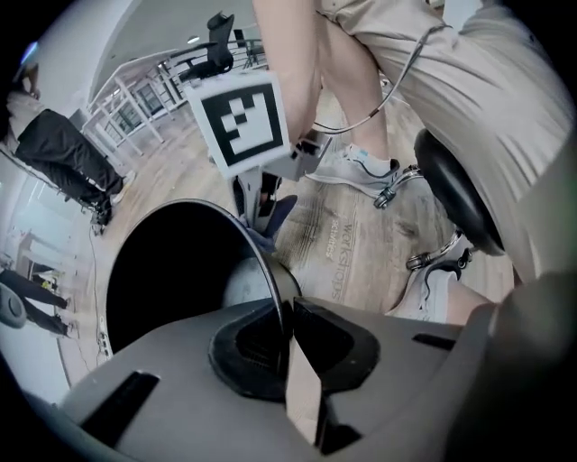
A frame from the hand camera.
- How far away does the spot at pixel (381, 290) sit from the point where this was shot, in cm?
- 27.6 cm
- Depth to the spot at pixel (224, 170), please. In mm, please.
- 96 mm
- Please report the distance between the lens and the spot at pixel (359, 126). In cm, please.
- 25.2 cm
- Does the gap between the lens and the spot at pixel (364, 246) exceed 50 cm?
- Nope
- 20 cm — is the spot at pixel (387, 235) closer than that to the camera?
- Nope
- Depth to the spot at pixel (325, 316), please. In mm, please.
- 72 mm
